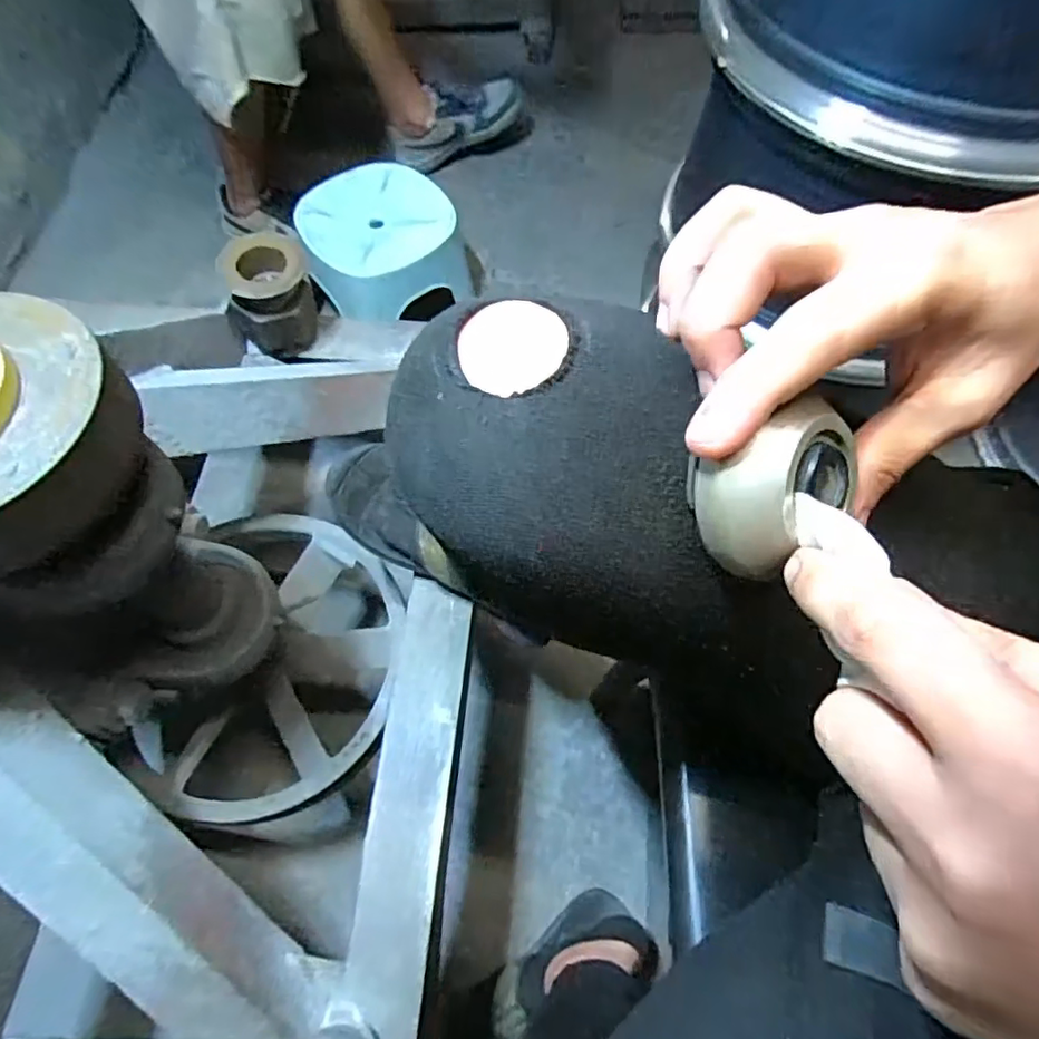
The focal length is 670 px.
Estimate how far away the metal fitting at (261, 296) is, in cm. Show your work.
Opposite edges: (254, 233), (287, 358)
True size ≈ 14.1 cm
Size in the image = √((287 - 254)² + (358 - 233)²) = 129 px
Depth = focal length · true size / size in the image = 670 · 14.1 / 129 = 73.2 cm
